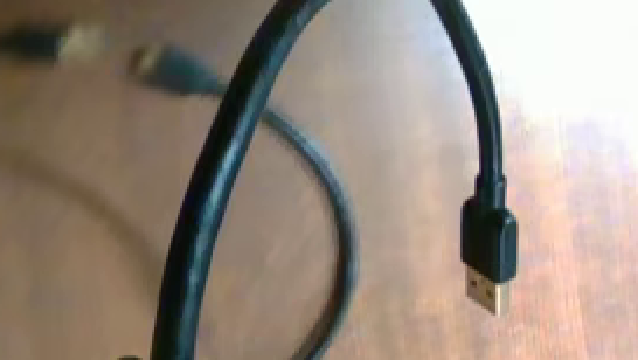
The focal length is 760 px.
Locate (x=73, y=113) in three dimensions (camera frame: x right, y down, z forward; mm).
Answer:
(-103, -28, 306)

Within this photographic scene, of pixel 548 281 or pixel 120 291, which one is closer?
pixel 120 291

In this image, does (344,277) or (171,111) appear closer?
(171,111)

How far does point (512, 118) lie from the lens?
1.135 feet

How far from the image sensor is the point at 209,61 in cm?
31.5

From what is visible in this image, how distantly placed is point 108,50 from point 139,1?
0.024m

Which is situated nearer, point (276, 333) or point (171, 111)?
point (171, 111)

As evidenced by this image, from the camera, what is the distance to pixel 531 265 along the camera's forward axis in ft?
1.168

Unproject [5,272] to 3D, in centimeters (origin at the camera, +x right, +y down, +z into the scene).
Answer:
(-13.3, 4.0, 30.8)

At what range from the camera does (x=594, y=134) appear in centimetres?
35.5

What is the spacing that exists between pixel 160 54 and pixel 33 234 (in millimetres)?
93

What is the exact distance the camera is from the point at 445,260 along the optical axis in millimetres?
348

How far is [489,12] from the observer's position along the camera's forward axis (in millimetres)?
338

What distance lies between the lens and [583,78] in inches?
13.79

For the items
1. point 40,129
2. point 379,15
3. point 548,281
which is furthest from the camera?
point 548,281

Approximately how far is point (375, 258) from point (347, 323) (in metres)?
0.031

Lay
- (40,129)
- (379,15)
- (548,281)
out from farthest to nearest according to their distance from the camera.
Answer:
(548,281), (379,15), (40,129)

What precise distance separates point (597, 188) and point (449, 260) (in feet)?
0.235

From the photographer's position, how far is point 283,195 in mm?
329

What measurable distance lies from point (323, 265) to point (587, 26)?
153 mm

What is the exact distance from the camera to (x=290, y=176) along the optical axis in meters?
0.329

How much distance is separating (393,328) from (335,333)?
26 millimetres

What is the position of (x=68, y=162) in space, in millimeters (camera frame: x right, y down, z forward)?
(-105, -7, 308)
